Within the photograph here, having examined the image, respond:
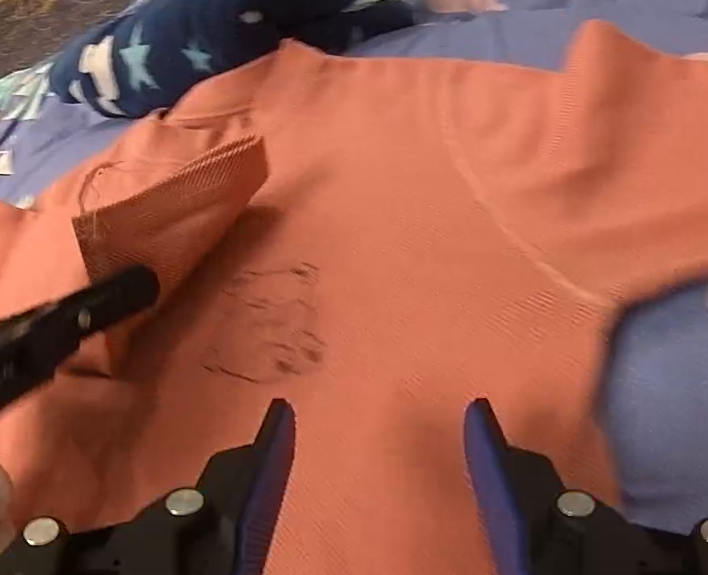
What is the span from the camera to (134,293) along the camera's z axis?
182 millimetres

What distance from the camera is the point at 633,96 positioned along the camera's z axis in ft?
0.616

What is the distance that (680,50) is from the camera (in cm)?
21.8

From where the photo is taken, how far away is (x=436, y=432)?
0.150m

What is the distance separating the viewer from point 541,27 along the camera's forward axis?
0.269 metres

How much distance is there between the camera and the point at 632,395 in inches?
5.47

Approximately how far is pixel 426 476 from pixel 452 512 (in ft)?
0.047

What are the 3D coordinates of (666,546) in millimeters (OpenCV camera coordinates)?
(52, 44, 62)

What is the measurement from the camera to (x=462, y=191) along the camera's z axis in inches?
7.93

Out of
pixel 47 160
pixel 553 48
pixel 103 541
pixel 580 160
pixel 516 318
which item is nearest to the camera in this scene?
pixel 103 541

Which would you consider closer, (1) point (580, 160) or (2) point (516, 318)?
(2) point (516, 318)

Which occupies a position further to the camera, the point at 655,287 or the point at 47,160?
the point at 47,160

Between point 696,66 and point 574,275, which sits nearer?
point 574,275

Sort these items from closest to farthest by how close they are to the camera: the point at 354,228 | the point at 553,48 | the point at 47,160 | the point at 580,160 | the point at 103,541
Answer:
1. the point at 103,541
2. the point at 580,160
3. the point at 354,228
4. the point at 553,48
5. the point at 47,160

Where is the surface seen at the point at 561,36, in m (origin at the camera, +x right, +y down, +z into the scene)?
(0.127, -0.156, 0.257)

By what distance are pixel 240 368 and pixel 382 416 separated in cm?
6.3

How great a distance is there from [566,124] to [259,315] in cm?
15.7

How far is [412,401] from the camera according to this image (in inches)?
6.27

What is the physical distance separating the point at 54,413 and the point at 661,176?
29.4cm

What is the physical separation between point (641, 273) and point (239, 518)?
0.144 meters

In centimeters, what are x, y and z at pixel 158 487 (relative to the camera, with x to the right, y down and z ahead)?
(-7.6, 7.7, 16.8)

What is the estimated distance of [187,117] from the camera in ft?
0.929

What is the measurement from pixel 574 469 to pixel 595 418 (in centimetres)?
1.8
